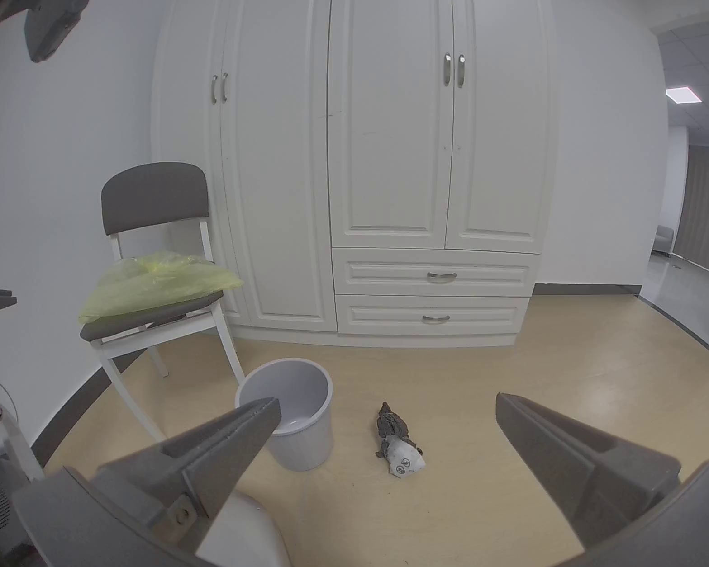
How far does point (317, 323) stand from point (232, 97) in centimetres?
91.9

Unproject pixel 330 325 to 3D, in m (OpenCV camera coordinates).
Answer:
(-0.103, 0.176, 0.975)

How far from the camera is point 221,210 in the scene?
82.3 cm

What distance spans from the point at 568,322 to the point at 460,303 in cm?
84.0

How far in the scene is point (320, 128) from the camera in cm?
66.4

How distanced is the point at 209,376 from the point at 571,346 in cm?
165.3

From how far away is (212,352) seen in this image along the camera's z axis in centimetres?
99.6

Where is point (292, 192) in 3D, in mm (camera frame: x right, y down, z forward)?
(-213, -307, 764)

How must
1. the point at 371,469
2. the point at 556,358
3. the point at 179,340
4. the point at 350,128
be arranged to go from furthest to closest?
the point at 179,340, the point at 556,358, the point at 350,128, the point at 371,469

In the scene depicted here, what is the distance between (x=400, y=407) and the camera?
27.97 inches

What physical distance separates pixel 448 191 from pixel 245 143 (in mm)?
711

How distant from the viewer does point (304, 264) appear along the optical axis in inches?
34.29

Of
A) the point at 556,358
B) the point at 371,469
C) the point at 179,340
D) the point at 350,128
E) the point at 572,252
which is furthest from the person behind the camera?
the point at 572,252

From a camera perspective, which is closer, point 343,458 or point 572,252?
point 343,458

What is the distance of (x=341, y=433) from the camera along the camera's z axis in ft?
2.082

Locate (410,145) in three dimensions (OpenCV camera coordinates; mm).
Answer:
(166, -430, 650)

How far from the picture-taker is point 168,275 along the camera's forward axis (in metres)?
0.606

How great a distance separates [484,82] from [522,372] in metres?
1.063

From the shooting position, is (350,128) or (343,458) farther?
(350,128)

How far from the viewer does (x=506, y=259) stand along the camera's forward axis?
2.469 feet

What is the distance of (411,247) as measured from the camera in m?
0.788

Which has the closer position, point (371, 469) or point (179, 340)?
point (371, 469)

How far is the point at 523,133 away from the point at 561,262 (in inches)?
44.20
